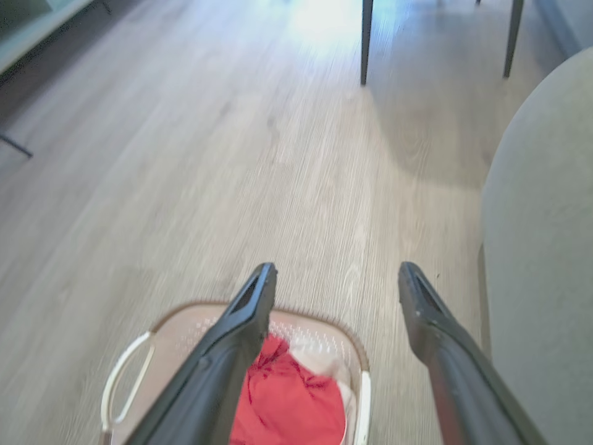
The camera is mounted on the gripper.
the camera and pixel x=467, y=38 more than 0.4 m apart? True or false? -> true
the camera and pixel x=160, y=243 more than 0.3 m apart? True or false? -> true
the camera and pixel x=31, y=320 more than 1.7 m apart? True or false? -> false
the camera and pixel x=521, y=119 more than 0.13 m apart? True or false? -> true
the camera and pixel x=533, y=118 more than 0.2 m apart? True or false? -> true
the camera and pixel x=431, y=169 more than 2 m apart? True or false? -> false
